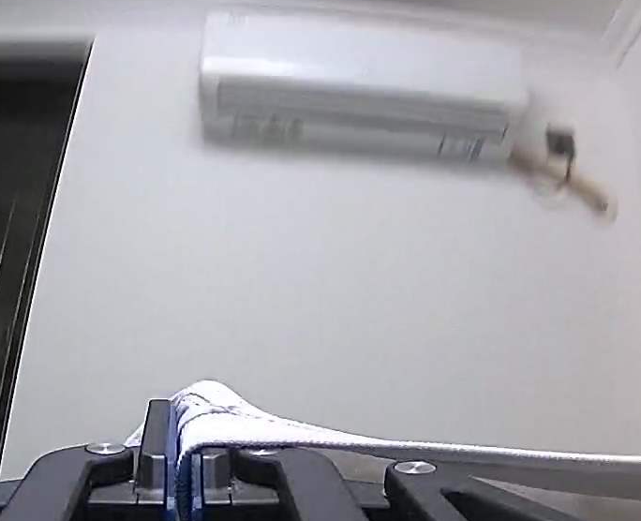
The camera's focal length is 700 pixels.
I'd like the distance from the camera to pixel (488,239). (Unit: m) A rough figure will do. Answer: roughly 1.73 metres
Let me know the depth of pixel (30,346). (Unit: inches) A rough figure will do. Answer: roughly 60 inches
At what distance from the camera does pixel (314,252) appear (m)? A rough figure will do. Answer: roughly 1.67 metres
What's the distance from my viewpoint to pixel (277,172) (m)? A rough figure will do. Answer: roughly 1.75 metres
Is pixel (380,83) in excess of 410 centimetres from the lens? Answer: no
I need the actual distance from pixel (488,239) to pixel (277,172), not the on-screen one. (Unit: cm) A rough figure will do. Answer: roughly 55 centimetres
